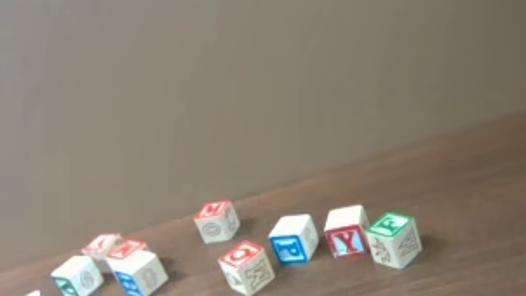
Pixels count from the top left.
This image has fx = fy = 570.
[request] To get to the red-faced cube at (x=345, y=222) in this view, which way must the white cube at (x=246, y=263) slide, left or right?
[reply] right
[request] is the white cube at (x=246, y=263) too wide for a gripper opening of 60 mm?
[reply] no
